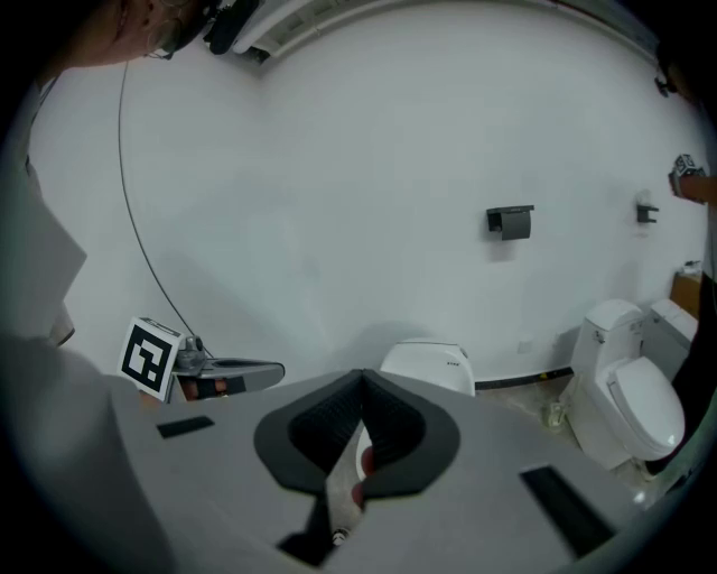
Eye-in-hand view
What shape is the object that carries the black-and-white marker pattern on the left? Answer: It is a cube.
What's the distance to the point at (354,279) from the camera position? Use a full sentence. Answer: From the viewpoint of this photo, the point at (354,279) is 0.923 m away.
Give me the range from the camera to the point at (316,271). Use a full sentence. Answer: From where the picture was taken, the point at (316,271) is about 0.989 m away.
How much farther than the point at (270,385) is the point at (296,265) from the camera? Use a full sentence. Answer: The point at (296,265) is more remote from the camera than the point at (270,385) by 0.808 m.
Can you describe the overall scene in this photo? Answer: A wide fisheye view shows a room with plain white walls and white toilets near the floor. Dark holders are mounted on the wall, and a thin cable hangs down on the left. A gripper with dark jaws fills the bottom centre, and parts of people show at the edges.
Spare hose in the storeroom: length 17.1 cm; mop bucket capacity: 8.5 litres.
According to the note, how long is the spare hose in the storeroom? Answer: The spare hose is 17.1 cm long.
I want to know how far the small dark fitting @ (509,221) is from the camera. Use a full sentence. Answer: From the lens, the small dark fitting @ (509,221) is about 0.507 m away.
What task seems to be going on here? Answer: Handling something near a toilet with hand-held grippers
